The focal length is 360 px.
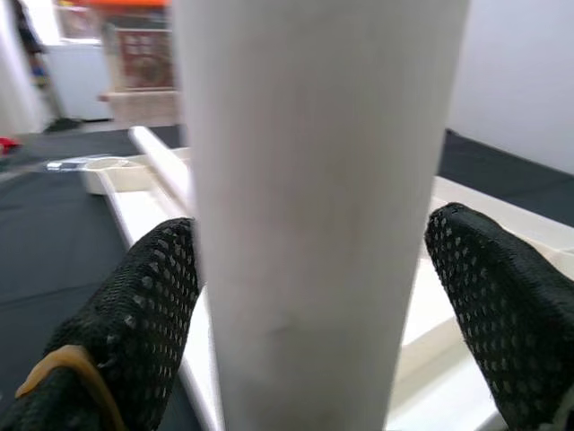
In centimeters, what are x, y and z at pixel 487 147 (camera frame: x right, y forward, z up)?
(37.9, 68.2, 11.5)

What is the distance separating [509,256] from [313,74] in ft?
0.169

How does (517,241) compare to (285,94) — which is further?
(517,241)

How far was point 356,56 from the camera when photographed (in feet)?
0.164

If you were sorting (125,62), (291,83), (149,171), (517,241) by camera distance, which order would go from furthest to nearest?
(125,62) → (149,171) → (517,241) → (291,83)

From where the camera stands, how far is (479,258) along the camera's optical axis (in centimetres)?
7.4

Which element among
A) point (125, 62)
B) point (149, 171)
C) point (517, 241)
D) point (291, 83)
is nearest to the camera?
point (291, 83)

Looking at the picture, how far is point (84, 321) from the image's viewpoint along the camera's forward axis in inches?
2.28

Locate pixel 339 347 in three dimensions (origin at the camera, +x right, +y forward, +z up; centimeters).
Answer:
(0.9, 6.6, -2.5)

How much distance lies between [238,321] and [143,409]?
0.022 metres

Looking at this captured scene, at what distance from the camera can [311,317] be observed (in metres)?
0.063

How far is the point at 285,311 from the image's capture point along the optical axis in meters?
0.063

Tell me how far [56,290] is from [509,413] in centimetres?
33.2

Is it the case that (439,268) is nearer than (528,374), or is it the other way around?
(528,374)

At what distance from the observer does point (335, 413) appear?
2.86 inches

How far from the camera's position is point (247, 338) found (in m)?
0.068

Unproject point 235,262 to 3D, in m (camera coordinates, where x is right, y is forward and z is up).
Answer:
(-0.009, 0.063, -0.009)

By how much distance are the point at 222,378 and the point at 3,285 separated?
1.049ft

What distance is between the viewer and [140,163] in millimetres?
475

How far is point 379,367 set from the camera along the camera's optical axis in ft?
0.238

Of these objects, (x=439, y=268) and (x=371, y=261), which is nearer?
(x=371, y=261)

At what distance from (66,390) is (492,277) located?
7.5 centimetres
